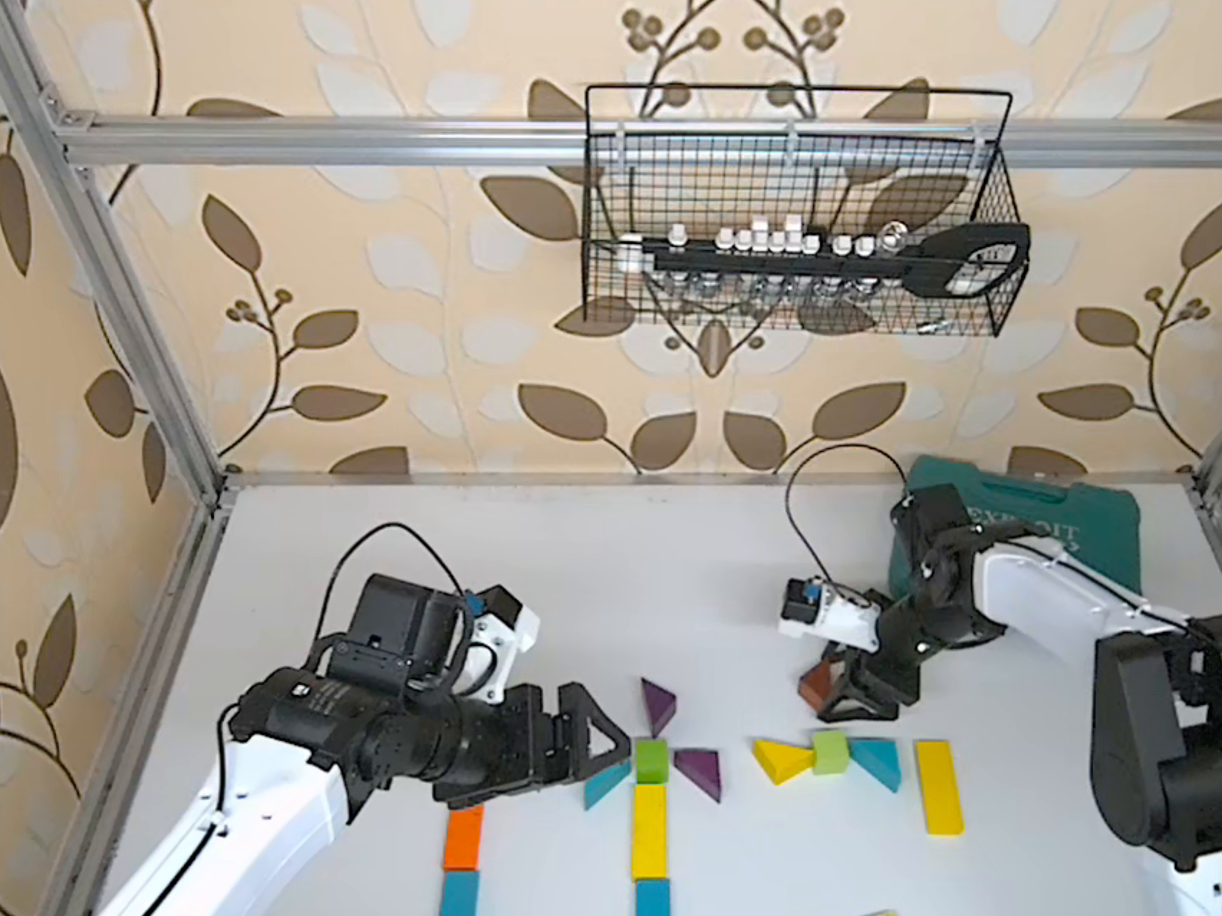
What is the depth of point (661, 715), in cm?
101.4
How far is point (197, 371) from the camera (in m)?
1.160
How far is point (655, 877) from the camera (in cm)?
92.0
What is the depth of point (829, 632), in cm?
94.2
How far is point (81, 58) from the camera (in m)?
0.900
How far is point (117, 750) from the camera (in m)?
1.064
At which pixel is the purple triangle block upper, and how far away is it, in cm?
(700, 765), 98.1 cm
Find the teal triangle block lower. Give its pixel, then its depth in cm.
(882, 758), 97.5 cm
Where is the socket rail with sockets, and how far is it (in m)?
(784, 260), 0.835 m
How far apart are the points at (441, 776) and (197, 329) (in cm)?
68.1
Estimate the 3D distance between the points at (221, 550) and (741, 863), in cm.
67.5
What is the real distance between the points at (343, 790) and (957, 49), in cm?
77.5
